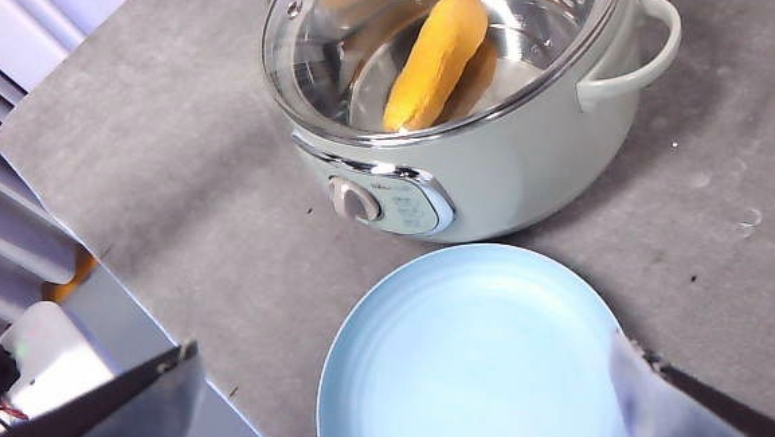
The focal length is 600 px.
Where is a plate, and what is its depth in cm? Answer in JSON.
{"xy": [474, 395], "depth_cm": 38.9}
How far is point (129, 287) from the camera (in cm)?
54.7
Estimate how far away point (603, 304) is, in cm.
36.9
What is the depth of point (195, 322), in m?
0.50
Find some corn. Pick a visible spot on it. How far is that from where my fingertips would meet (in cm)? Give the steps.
Where the fingertips would meet: at (410, 357), depth: about 13.4 cm
Corn: at (437, 61), depth: about 42.2 cm
Forward = object depth - fingertip depth = 42.2 - 13.4 = 28.8 cm
Right of the fingertips: about 1.8 cm
Down from the fingertips: about -15.1 cm
Distance = sqrt(forward^2 + right^2 + down^2) = sqrt(28.8^2 + 1.8^2 + (-15.1)^2) = 32.6 cm
